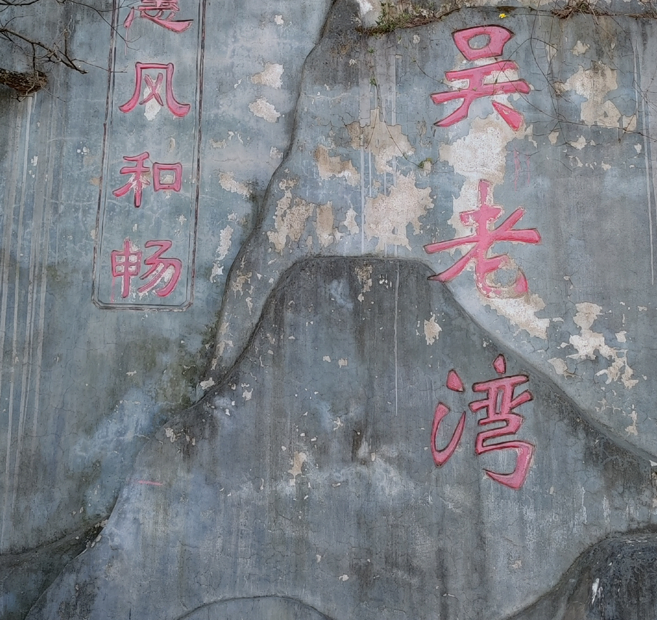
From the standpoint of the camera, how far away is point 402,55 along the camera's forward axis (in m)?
3.32

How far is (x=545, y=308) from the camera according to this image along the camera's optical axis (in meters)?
3.13

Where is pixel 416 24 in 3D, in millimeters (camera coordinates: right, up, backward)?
(369, 1201, -3334)

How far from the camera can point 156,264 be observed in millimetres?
3242

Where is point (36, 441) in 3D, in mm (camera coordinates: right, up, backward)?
(-1110, -499, -3178)

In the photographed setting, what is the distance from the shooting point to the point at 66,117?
3.38 metres

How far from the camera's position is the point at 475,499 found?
3.02 meters

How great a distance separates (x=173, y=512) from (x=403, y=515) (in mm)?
855

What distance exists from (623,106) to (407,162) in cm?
93

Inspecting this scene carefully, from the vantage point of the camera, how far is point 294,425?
3101 mm

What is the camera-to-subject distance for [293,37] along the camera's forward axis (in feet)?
11.0

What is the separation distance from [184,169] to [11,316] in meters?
0.89

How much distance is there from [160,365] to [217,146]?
0.91m

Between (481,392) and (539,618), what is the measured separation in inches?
33.0

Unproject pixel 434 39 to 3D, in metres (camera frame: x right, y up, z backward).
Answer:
(0.45, 1.14, -3.32)

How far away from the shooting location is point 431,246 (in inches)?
125

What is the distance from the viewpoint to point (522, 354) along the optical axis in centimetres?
310

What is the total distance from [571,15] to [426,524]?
2166 millimetres
